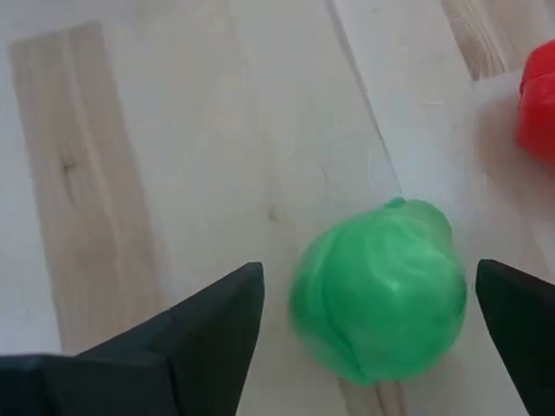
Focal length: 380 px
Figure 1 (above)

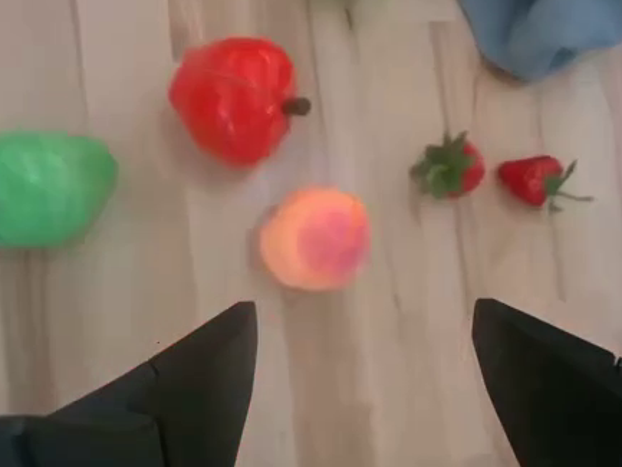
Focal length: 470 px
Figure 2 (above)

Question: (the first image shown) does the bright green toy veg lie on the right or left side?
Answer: right

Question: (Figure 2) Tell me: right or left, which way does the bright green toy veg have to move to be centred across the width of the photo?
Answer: right

